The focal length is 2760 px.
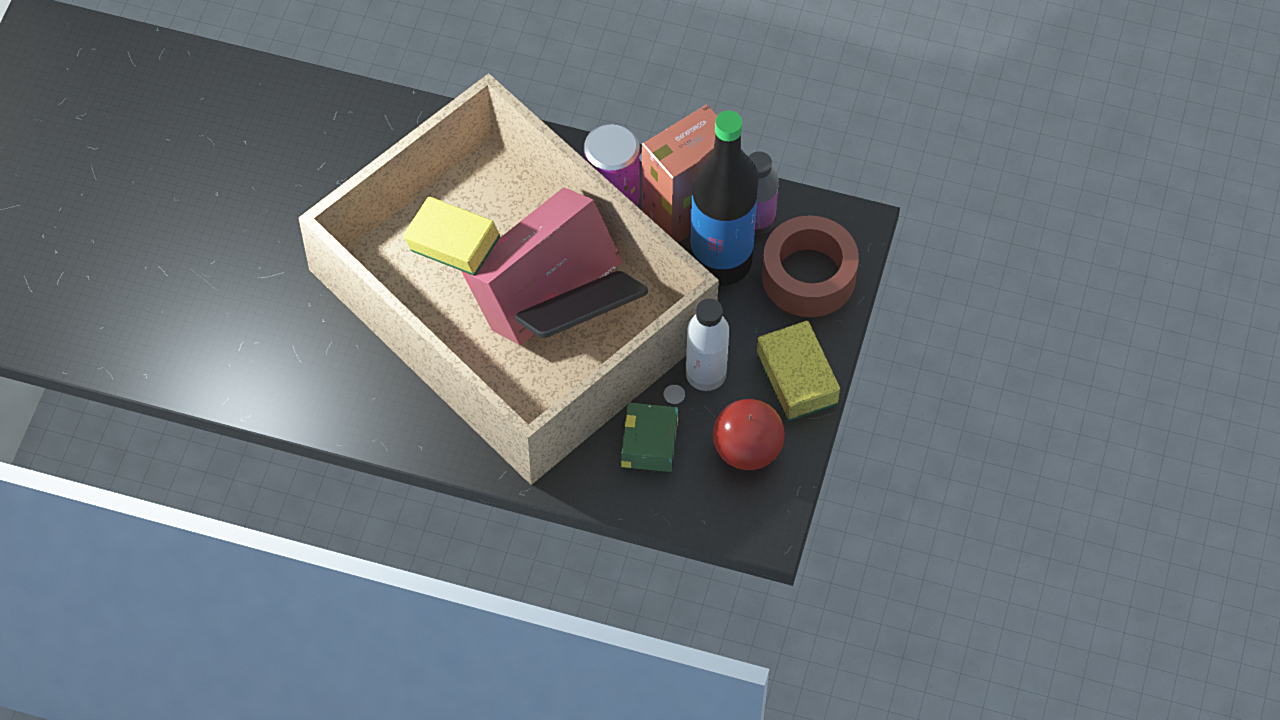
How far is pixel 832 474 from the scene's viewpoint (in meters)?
3.969

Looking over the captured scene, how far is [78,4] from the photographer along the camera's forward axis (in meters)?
4.363

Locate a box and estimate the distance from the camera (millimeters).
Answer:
(649,437), 3202 millimeters

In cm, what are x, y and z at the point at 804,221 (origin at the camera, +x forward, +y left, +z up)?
(333.0, -19.9, 16.7)

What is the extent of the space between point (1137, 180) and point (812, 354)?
114.2cm

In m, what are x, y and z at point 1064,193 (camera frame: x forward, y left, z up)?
(4.200, -0.646, 0.254)

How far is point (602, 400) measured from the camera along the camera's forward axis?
3.197 metres

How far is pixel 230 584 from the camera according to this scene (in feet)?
10.316

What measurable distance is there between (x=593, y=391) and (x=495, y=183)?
1.242 feet

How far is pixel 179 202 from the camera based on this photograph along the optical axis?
339.7 cm

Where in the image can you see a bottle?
[707, 346]

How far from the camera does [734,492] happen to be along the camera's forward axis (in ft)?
10.528

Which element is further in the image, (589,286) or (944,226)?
(944,226)

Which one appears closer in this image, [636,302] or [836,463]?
[636,302]

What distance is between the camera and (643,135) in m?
4.248

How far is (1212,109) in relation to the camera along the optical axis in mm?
4274

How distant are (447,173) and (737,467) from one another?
547 mm

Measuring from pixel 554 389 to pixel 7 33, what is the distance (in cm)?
87.3
